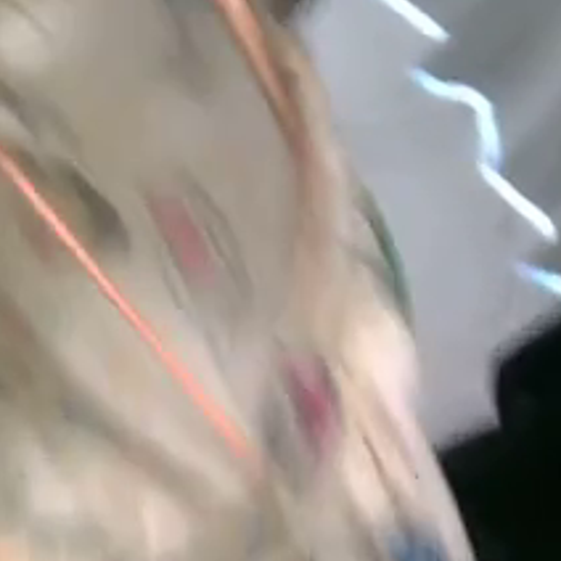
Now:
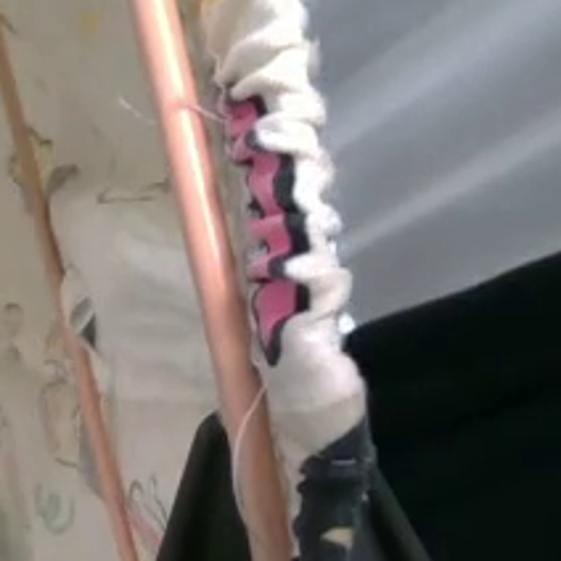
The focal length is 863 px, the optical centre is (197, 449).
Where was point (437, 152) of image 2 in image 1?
out of view
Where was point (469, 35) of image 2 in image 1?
out of view
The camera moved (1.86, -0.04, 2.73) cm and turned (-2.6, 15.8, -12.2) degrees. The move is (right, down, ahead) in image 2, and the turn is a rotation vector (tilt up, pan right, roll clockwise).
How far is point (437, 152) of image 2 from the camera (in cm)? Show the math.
In image 1: out of view, so can't triangulate
Depth by eye ≈ 131.6 cm
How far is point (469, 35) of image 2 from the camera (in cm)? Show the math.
In image 1: out of view, so can't triangulate
Depth by eye ≈ 123.9 cm
